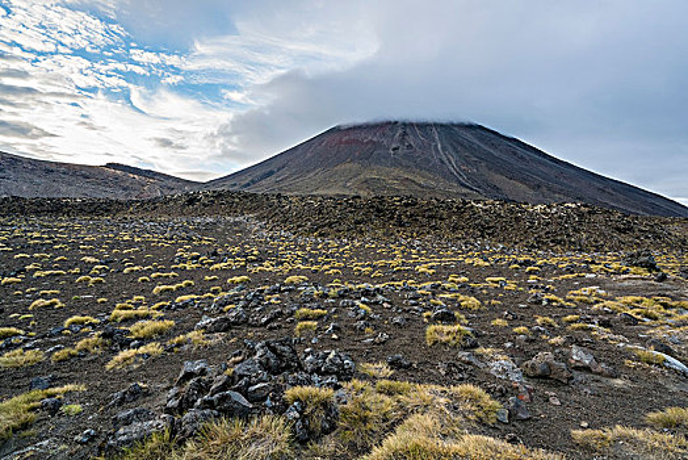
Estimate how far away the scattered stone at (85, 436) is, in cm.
414.8
